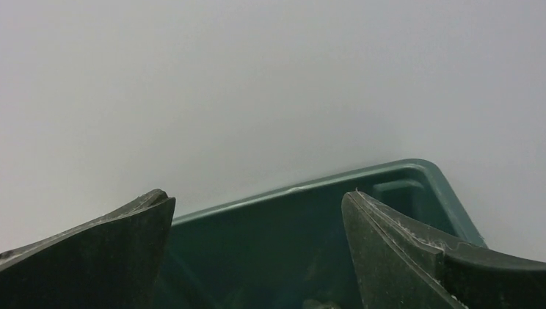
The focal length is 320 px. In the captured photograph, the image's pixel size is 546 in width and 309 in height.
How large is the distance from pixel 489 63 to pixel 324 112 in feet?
0.396

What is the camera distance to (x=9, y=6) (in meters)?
0.226

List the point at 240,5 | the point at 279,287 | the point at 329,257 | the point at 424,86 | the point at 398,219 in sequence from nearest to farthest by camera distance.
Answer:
the point at 398,219
the point at 240,5
the point at 424,86
the point at 329,257
the point at 279,287

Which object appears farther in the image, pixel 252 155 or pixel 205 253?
pixel 205 253

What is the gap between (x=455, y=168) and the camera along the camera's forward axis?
27.6 cm

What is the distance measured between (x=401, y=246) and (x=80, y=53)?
261mm

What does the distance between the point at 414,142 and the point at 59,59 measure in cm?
29.2

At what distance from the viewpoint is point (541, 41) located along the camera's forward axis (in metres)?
0.222

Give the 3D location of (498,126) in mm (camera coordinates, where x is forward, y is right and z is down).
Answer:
(255, 178, -22)

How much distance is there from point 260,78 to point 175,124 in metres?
0.085

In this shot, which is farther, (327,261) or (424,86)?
(327,261)

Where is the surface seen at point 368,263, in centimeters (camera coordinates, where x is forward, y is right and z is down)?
(11.7, 3.5, 4.0)

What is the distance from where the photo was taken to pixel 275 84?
0.248 m

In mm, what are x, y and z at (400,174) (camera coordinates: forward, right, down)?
(257, 102, 16)

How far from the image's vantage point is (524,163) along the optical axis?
0.888 feet

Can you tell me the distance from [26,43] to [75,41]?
0.040m

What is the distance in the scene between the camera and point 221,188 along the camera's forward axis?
0.987 ft

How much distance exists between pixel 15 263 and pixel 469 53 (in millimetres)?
270

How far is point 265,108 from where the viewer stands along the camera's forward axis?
258 mm

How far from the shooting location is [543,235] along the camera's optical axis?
309mm

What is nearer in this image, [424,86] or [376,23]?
[376,23]

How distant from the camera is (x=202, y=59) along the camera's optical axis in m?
0.241

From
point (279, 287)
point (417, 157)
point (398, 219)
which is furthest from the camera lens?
point (279, 287)
